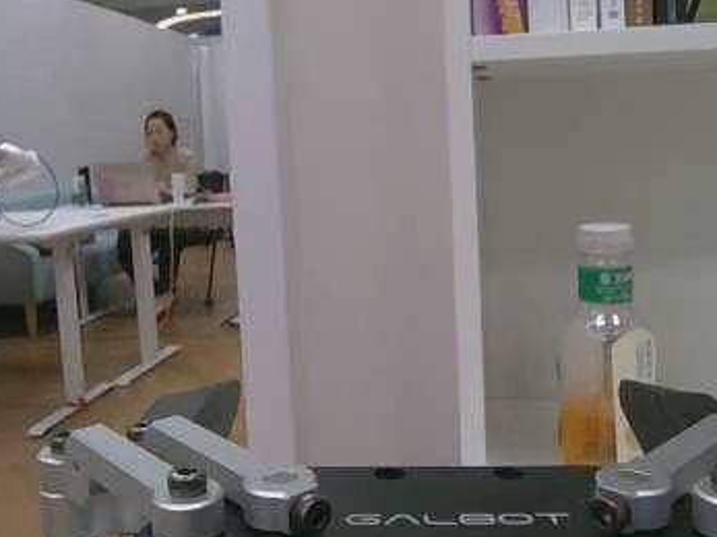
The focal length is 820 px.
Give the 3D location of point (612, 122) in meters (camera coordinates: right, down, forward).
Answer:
(0.251, -0.144, 0.787)

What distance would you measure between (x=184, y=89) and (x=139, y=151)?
59.8cm

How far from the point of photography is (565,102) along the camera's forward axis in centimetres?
79.0

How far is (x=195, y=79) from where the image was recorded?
6411mm

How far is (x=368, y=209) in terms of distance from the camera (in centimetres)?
84.9

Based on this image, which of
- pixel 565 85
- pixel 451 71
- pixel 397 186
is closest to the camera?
pixel 451 71

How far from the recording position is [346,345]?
0.88 m

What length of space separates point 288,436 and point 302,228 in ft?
0.73

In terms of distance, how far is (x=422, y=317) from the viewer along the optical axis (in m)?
0.86

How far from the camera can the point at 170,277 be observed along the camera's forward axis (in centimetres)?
474.0

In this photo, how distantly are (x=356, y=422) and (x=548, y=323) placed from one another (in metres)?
0.23

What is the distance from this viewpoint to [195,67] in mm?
6566

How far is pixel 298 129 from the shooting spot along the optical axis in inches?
33.38

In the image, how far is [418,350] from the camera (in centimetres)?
86.4

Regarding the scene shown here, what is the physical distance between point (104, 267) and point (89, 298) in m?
0.20

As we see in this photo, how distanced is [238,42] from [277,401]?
1.245ft

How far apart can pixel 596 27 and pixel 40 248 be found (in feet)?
13.53

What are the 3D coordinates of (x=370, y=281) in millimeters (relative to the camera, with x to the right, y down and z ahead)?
(14, 13, 861)

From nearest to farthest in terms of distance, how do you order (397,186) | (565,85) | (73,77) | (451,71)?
(451,71), (565,85), (397,186), (73,77)

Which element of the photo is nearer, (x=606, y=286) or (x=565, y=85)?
(x=606, y=286)

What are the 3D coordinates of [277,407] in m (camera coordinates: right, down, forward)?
(-0.085, 0.147, 0.881)

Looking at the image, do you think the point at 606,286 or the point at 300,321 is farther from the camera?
the point at 300,321
